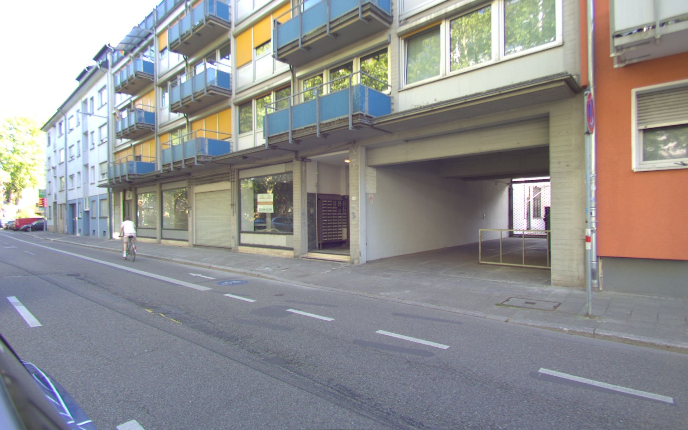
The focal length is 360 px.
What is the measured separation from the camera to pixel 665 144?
6070mm

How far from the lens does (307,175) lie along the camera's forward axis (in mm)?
12206

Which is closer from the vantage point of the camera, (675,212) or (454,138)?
(675,212)

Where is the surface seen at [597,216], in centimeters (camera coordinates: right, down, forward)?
(450, 5, 622)

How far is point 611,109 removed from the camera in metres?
6.21

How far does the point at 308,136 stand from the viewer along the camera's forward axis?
388 inches

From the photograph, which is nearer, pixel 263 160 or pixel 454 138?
pixel 454 138

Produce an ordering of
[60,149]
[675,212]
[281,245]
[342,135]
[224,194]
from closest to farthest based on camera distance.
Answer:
[675,212] → [342,135] → [281,245] → [224,194] → [60,149]

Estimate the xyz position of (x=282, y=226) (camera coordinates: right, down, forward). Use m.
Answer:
(-3.42, 0.75, 21.55)

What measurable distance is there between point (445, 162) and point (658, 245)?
28.2 feet

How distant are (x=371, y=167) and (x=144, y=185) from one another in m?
16.5

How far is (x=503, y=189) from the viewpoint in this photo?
19.7 metres

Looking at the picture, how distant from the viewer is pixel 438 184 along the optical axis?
46.3ft

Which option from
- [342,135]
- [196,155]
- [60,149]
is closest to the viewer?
[342,135]

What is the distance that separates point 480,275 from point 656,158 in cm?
376

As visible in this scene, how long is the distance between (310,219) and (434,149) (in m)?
4.89

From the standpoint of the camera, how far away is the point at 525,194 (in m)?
24.5

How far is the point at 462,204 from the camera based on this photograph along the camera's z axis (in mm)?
15799

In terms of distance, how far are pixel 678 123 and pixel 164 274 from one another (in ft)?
39.7

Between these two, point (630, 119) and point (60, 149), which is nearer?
point (630, 119)

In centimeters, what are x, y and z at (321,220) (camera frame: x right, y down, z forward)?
(-62, 23, 1266)

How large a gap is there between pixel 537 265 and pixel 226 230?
11792 millimetres

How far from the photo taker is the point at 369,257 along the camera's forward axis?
422 inches
